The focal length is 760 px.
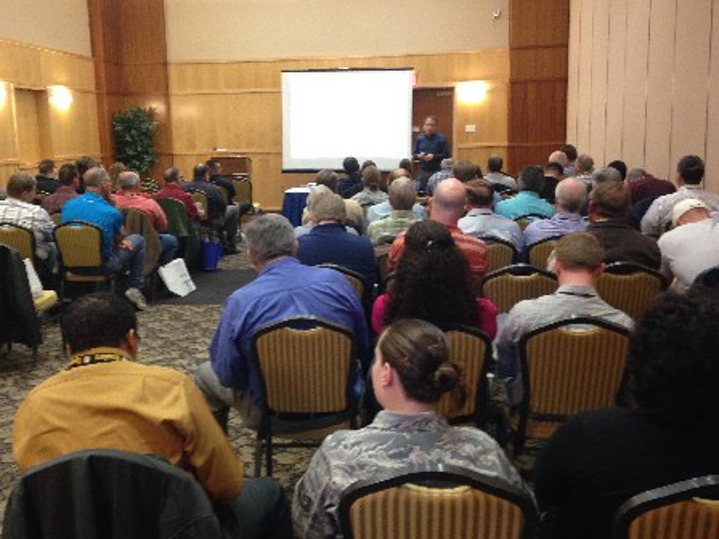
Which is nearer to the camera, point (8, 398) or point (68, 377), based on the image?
point (68, 377)

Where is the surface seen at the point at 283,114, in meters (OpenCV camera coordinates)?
(-1.48, -3.00, 14.65)

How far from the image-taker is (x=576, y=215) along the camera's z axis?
510 cm

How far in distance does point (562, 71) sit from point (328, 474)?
1353 cm

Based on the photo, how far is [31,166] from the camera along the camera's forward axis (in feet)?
39.8

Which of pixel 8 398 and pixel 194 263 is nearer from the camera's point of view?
pixel 8 398

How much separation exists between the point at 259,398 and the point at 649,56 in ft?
24.9

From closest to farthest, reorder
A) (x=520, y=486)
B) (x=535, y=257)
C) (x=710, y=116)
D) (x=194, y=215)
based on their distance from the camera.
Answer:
(x=520, y=486) → (x=535, y=257) → (x=710, y=116) → (x=194, y=215)

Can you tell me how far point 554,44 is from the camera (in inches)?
556

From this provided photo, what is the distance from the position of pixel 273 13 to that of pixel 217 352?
12.8m

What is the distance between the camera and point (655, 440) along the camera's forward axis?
1.71 metres

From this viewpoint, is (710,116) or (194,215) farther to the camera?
(194,215)

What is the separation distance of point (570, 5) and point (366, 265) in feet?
36.5

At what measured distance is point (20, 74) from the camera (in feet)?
38.2

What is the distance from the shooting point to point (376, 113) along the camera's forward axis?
1385cm

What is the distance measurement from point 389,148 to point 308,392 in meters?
11.0

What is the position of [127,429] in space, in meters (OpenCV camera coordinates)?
(-0.58, 0.40, 1.88)

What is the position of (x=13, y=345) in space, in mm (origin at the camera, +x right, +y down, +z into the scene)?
(-2871, 635, 6179)

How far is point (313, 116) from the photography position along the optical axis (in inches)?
562

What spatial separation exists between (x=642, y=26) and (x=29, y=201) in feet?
23.7

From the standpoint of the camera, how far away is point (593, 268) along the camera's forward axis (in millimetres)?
3139

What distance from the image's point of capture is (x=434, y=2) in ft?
47.4

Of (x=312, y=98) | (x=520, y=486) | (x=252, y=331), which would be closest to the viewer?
(x=520, y=486)
